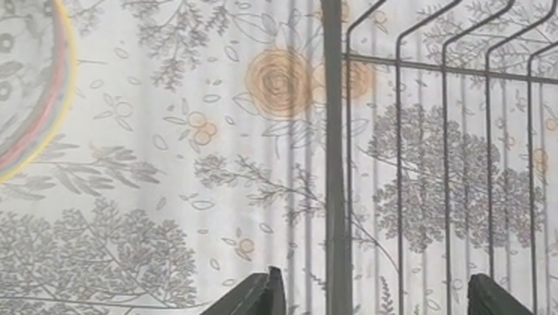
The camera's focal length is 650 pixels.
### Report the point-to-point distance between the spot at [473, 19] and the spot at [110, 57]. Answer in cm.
~22.2 cm

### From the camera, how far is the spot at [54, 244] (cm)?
~33.1 cm

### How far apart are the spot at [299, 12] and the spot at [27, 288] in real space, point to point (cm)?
~20.4 cm

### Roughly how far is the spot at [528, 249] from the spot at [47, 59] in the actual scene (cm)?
~29.8 cm

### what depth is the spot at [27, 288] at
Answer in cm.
~32.5 cm

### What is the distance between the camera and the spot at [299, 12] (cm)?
~38.0 cm

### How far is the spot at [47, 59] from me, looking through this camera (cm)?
~26.0 cm

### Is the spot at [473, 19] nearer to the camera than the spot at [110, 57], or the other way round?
the spot at [110, 57]

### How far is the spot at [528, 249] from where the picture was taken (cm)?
~39.7 cm

